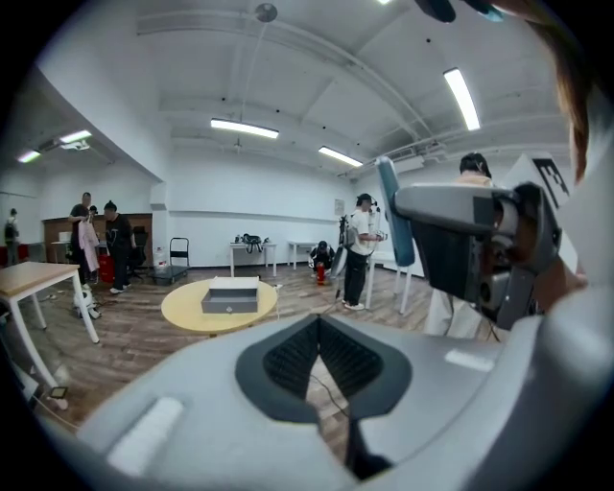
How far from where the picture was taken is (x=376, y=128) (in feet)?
7.675

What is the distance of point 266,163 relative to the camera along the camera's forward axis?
10.652ft

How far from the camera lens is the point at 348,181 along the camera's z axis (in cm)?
454.5

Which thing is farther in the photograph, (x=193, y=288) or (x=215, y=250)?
(x=215, y=250)

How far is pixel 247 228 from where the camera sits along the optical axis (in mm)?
3304

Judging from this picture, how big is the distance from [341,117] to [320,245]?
2.531 meters

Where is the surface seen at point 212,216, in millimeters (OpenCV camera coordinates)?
(-2241, -601, 2872)

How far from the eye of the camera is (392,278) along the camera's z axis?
2.901 meters

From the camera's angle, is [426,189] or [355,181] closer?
[426,189]

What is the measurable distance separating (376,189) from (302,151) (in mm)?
2351

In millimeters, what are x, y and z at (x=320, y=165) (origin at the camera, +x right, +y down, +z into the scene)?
(245, -2057, 3565)

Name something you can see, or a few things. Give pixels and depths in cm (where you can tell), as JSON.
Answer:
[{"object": "round yellow table", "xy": [183, 313], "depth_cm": 42.1}, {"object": "grey box", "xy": [230, 299]}]

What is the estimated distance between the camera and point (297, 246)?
3989 mm

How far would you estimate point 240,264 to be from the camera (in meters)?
3.301

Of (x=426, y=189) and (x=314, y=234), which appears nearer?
(x=426, y=189)

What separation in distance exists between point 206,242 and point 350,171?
4181 millimetres

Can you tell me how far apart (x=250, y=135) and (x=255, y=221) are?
1.945m

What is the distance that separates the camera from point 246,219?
128.10 inches
